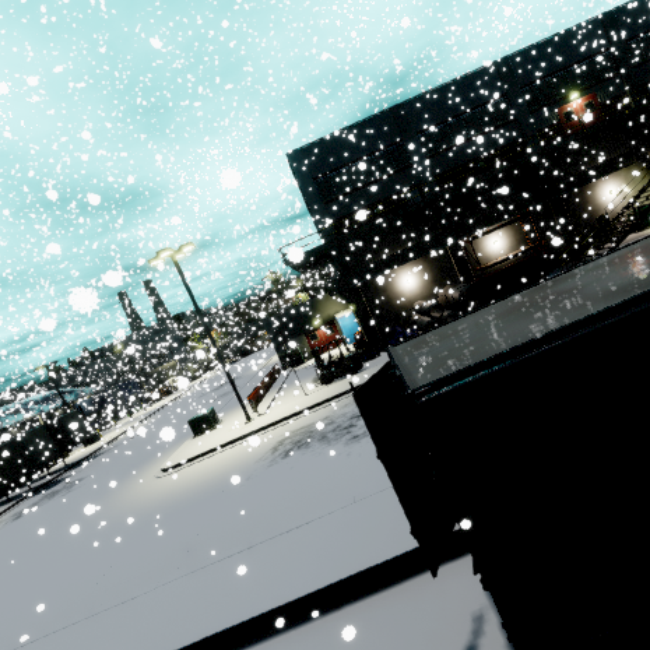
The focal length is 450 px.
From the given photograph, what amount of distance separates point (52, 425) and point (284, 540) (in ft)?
120

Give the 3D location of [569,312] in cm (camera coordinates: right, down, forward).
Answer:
(232, -12, 411)

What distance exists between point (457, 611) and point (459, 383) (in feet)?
15.4

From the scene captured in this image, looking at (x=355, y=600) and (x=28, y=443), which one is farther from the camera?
(x=28, y=443)

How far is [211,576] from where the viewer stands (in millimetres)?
9830

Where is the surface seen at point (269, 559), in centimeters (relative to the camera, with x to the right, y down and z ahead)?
(-115, 495, 944)

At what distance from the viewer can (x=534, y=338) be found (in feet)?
12.1

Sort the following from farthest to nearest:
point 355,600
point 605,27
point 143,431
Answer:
1. point 605,27
2. point 143,431
3. point 355,600

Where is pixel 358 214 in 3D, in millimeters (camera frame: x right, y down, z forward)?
(560, -1770, 7180)

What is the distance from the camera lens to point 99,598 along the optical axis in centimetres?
1194

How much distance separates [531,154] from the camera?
28442 mm

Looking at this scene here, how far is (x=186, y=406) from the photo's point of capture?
49691 millimetres

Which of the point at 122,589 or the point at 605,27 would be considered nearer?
the point at 122,589

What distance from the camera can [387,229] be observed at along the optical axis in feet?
106

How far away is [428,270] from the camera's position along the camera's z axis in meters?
32.4

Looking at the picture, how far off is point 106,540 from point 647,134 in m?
40.3

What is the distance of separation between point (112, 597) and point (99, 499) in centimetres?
1324

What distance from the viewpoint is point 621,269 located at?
490cm

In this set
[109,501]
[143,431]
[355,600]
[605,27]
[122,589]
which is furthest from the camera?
[605,27]

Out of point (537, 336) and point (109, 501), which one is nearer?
point (537, 336)

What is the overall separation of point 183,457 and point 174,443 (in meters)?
7.50

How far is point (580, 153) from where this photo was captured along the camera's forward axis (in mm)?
31407

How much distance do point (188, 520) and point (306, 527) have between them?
20.9 feet
